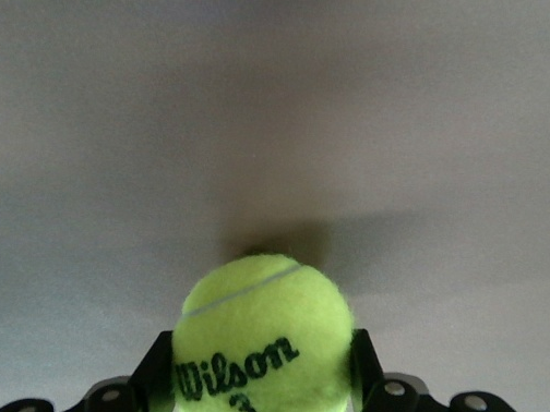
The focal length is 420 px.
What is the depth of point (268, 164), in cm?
14.0
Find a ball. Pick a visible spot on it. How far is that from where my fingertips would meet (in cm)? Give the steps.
Where the fingertips would meet: pixel (264, 347), depth ≈ 16.4 cm
Ball: pixel (263, 332), depth ≈ 12.8 cm
Ahead = object depth - fingertip depth = 12.8 - 16.4 = -3.6 cm
Right of the fingertips ≈ 0.2 cm
Down from the fingertips ≈ -1.7 cm
Straight-line distance = sqrt(ahead^2 + right^2 + down^2) = sqrt((-3.6)^2 + 0.2^2 + (-1.7)^2) = 4.0 cm
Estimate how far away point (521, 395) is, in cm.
23.9
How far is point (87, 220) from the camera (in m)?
0.155
